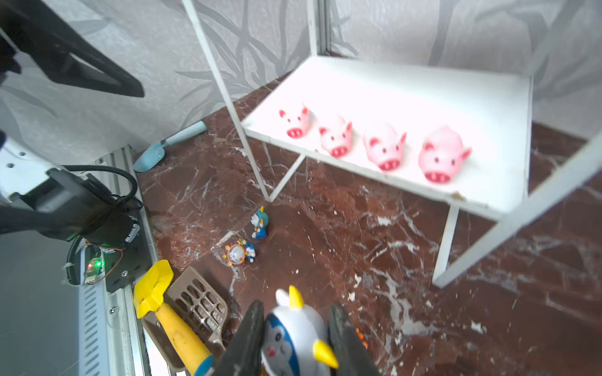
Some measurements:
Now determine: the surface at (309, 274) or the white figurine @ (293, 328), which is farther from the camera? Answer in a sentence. Comparing how far the surface at (309, 274) and the white figurine @ (293, 328) are from the camera, the farther is the surface at (309, 274).
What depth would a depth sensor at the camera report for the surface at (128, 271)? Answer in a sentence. The camera sees the surface at (128, 271) at a depth of 35.8 cm.
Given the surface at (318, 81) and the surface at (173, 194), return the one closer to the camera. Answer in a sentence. Of the surface at (318, 81) and the surface at (173, 194), the camera is closer to the surface at (318, 81).
